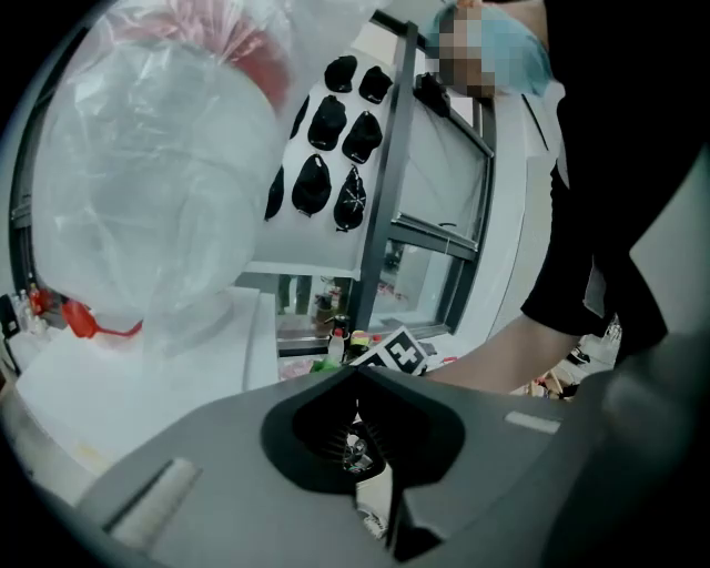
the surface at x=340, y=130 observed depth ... 523 millimetres
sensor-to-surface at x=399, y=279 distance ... 958 millimetres
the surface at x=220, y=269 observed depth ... 101 millimetres
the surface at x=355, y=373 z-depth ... 99 millimetres
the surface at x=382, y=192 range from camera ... 627 millimetres
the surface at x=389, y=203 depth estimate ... 655 millimetres
